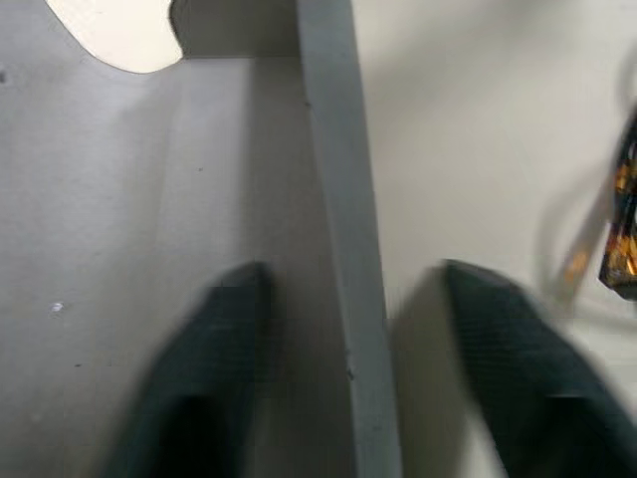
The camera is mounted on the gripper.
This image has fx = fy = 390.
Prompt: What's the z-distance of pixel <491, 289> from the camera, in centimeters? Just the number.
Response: 9.5

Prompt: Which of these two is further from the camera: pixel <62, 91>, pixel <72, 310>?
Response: pixel <62, 91>

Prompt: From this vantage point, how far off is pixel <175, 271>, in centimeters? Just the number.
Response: 10.2

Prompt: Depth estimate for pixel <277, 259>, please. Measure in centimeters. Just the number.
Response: 10.3

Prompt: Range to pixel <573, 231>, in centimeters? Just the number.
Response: 10.3

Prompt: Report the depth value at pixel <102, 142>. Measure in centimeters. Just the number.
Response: 11.9

